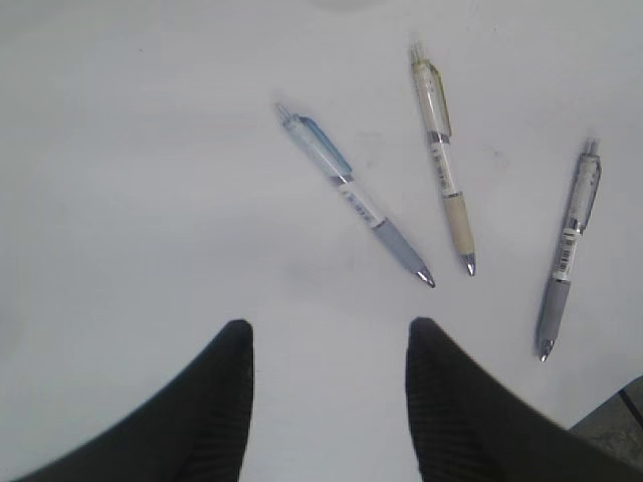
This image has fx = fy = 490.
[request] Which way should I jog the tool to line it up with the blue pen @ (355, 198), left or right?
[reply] right
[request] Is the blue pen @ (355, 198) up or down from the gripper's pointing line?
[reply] down
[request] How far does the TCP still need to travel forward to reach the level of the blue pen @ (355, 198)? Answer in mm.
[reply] 185
